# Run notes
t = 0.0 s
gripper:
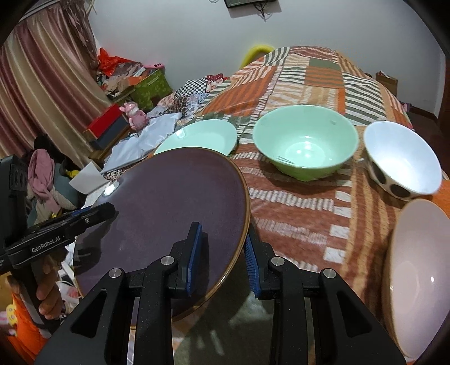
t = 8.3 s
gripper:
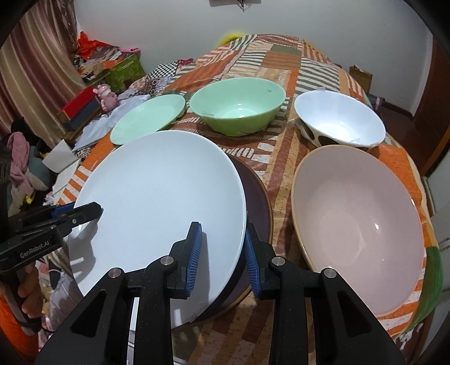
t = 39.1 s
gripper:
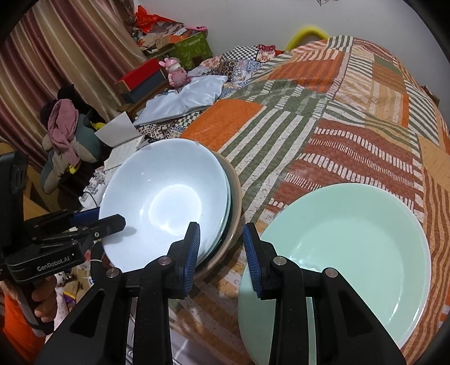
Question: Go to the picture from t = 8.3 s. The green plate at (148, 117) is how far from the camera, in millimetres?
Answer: The green plate at (148, 117) sits about 352 mm away.

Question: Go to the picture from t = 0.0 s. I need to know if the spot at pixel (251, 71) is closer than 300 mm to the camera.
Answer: no

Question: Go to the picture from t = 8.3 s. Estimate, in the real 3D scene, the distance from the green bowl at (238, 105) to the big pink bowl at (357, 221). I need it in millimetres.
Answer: About 258 mm, straight-line.

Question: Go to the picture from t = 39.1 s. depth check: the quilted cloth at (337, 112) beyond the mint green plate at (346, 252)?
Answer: yes

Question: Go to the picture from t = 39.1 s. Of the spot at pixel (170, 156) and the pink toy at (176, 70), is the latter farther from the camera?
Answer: yes

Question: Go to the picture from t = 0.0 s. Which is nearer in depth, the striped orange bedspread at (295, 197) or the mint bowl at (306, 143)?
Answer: Pretty sure it's the striped orange bedspread.

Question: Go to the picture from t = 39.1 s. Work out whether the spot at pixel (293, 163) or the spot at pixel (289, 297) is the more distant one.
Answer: The spot at pixel (293, 163) sits farther back.

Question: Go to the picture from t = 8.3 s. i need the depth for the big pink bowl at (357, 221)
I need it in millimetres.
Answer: I'd say 134 mm.

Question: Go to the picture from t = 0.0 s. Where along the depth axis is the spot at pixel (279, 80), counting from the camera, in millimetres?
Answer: 402 mm or so.

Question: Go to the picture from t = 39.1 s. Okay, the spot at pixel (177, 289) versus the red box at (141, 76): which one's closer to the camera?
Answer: The spot at pixel (177, 289) is nearer the lens.

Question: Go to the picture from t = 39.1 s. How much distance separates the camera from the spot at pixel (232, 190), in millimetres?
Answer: The camera is 145 mm from the spot at pixel (232, 190).

